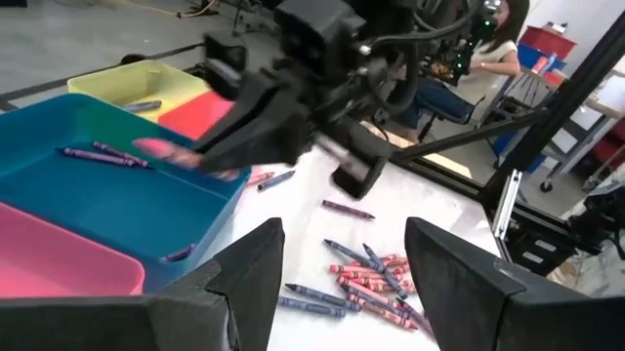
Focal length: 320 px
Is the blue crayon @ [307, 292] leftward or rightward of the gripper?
Left.
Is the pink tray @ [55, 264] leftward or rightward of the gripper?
Left.
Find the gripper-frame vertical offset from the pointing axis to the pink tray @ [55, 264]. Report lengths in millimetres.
112 millimetres down.
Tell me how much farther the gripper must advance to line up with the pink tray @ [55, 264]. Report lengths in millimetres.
Approx. 140 millimetres.
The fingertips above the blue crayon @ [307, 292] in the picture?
Yes.
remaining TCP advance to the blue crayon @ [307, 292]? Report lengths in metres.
Approx. 0.209 metres.
